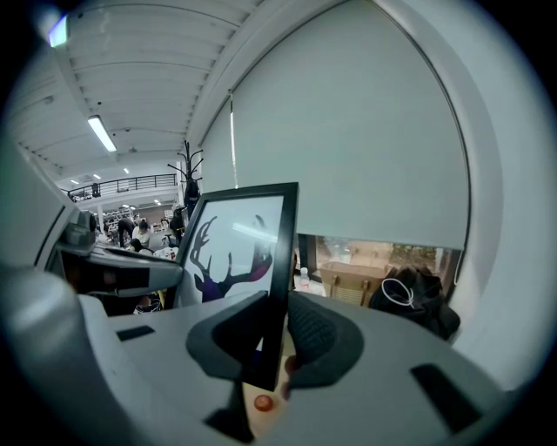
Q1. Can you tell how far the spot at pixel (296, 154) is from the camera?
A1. Approximately 79.2 cm

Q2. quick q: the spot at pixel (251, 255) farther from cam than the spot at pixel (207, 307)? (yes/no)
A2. Yes

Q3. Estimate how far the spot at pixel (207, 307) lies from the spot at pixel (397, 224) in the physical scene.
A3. Approximately 68.4 cm

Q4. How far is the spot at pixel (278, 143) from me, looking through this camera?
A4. Approximately 88.9 cm

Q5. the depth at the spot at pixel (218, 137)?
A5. Approximately 166.1 cm

